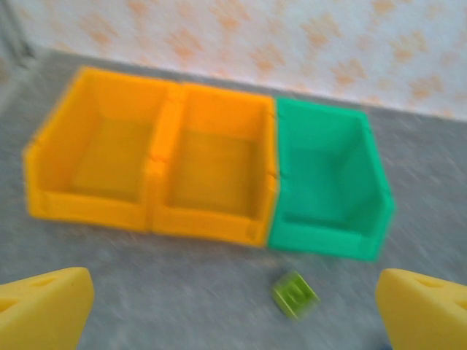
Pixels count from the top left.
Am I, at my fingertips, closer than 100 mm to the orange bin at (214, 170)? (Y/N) N
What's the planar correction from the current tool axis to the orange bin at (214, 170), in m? left 0.025, then down 0.087
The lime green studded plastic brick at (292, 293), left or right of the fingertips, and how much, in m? right 0.060
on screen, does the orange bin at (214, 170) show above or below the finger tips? above
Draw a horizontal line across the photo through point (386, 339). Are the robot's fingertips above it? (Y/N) Y
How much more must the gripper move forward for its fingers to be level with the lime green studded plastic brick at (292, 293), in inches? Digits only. 5.5
